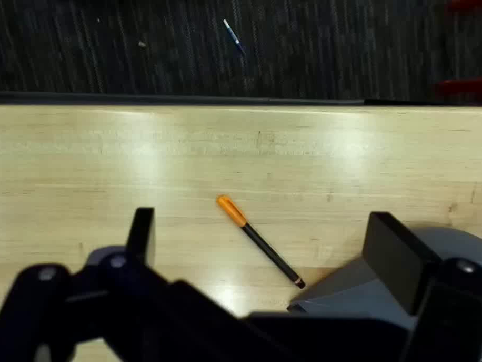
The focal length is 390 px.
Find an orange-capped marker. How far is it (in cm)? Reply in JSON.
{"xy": [259, 241], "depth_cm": 43.5}
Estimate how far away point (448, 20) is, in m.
1.176
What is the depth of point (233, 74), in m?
1.228
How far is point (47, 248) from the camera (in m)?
0.452
